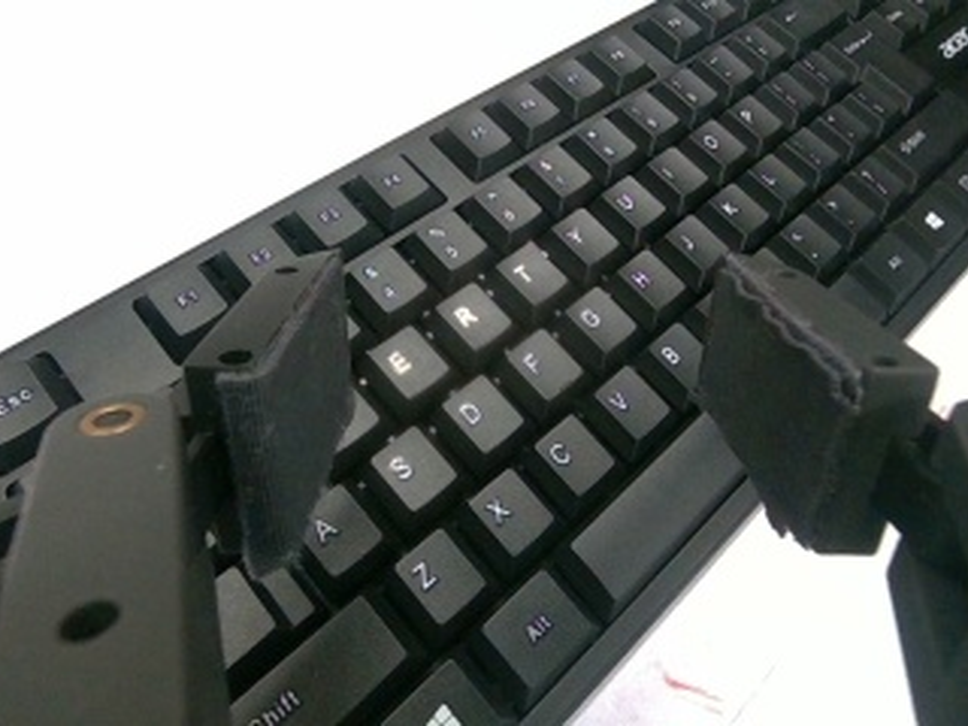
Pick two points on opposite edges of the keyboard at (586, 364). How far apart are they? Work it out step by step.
Real span ≈ 13.0 cm
Endpoints: (449, 112), (698, 569)
Apparent span = √((698 - 449)² + (569 - 112)²) = 520 px
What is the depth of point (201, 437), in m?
0.077
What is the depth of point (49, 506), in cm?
6.2
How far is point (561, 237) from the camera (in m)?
0.166
